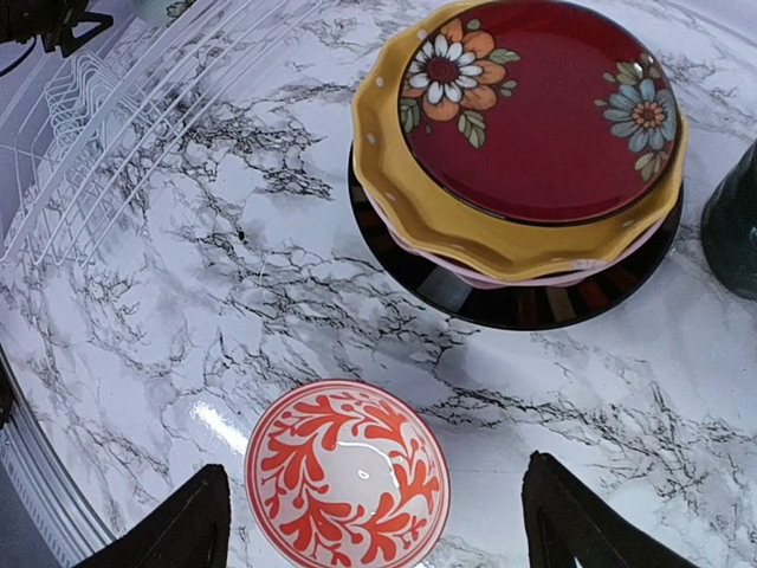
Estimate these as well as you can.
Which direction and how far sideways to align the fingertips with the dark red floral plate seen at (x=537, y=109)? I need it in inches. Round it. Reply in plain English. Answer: Close to 4 inches right.
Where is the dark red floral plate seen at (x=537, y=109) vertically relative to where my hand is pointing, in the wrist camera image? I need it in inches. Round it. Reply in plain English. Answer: Nudge it 3 inches up.
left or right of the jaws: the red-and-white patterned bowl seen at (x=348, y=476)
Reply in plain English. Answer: Looks like left.
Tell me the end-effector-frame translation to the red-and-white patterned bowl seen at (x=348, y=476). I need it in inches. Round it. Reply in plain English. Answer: It's 1 inch left, 5 inches down and 4 inches forward.
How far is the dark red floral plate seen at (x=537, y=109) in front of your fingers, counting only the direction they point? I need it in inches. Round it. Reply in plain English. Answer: Around 6 inches to go.
